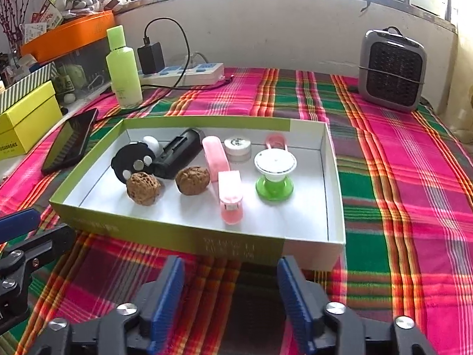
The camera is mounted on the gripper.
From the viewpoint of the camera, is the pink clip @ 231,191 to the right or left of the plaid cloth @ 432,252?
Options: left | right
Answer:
left
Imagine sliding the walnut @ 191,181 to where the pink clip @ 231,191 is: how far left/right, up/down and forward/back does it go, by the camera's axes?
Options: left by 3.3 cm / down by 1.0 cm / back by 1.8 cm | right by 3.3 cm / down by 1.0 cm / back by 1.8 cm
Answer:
right by 3.3 cm / down by 1.0 cm / back by 1.8 cm
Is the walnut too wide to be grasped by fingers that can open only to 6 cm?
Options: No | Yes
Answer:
No
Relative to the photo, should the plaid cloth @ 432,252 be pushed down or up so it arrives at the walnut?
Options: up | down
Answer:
up
